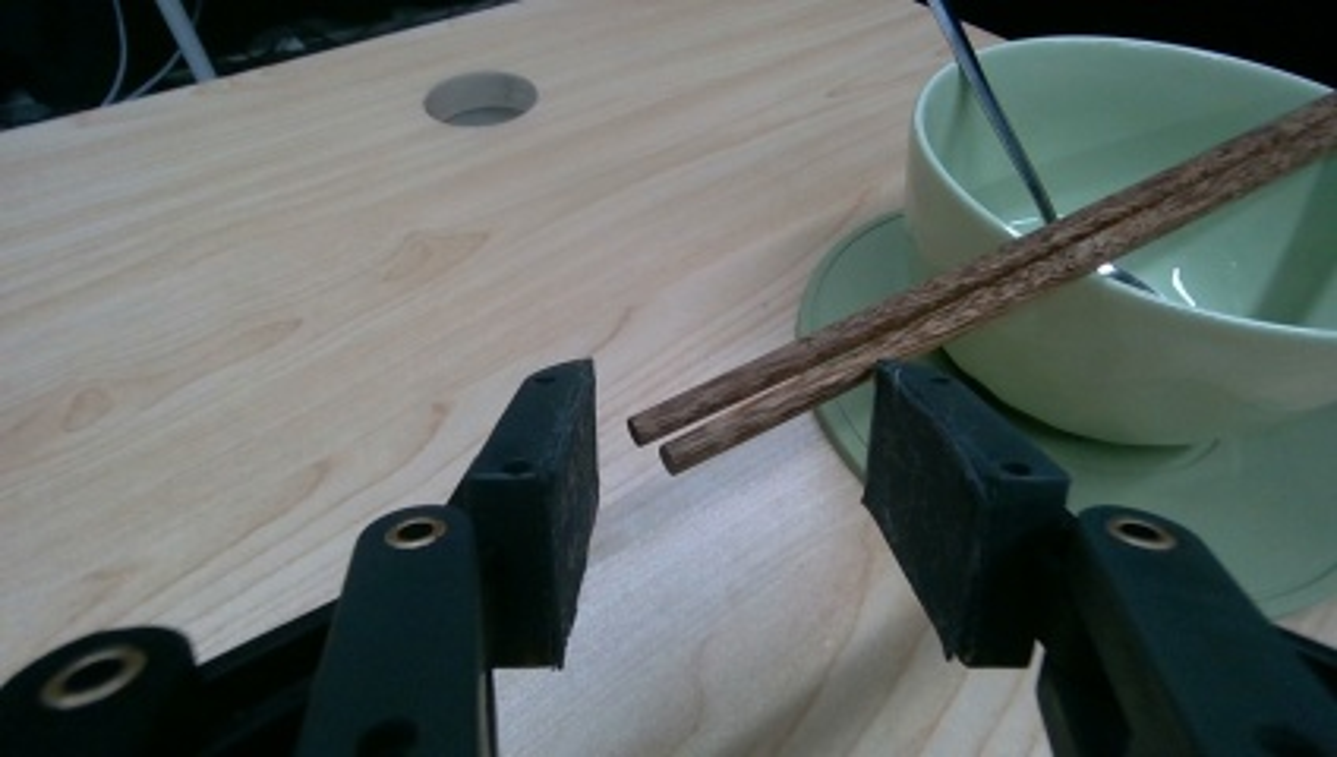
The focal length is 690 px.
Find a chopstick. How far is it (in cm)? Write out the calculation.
Location: (1013, 272)
Edge pixels: (981, 259), (1005, 310)
Apparent span = √((1005 - 981)² + (310 - 259)²) = 56 px
True span ≈ 1.0 cm
Distance from the camera = focal length × true span / apparent span = 690 × 1.0 / 56 = 12.3 cm
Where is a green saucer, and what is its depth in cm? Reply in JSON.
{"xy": [1247, 490], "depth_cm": 17.4}
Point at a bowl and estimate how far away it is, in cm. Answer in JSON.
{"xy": [1190, 367], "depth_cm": 13.1}
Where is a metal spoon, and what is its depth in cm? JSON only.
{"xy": [972, 77], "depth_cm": 18.2}
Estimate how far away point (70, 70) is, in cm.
142.0
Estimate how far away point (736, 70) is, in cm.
32.5
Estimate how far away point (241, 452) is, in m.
0.18
